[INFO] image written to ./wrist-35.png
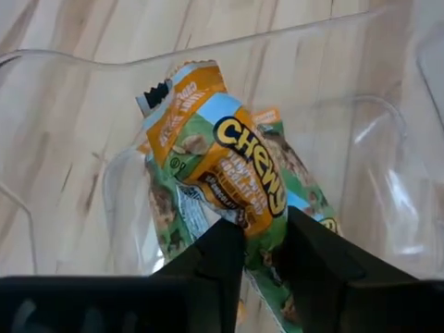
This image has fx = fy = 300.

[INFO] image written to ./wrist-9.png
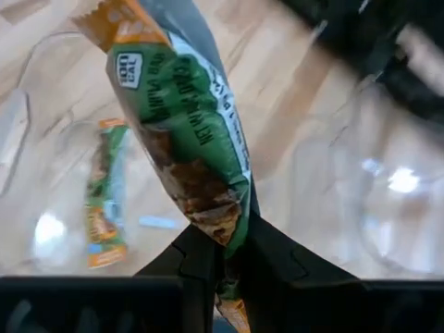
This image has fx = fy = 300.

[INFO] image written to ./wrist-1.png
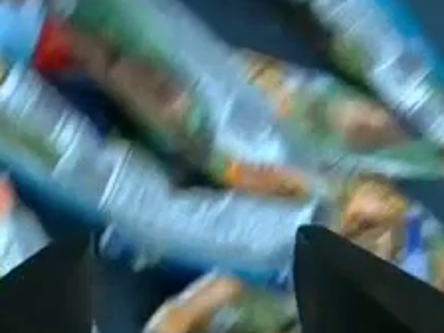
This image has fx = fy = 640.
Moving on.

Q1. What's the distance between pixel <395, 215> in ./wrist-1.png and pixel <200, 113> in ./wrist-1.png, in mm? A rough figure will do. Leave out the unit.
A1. 108

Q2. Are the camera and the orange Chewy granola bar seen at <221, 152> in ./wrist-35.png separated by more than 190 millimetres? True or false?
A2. False

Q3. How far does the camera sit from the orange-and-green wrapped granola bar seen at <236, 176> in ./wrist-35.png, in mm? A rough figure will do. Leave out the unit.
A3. 81

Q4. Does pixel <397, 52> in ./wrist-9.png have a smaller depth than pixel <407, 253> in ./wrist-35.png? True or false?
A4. False

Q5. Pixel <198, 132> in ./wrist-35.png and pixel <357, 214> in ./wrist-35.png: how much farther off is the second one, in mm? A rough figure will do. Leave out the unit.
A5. 124

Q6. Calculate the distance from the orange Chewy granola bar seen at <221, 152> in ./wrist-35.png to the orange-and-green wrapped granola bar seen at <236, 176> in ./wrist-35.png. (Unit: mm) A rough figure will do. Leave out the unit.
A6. 8

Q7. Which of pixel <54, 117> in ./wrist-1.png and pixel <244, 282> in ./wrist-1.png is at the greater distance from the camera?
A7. pixel <244, 282> in ./wrist-1.png

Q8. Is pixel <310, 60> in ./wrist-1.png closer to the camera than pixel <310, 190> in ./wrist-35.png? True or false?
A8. False

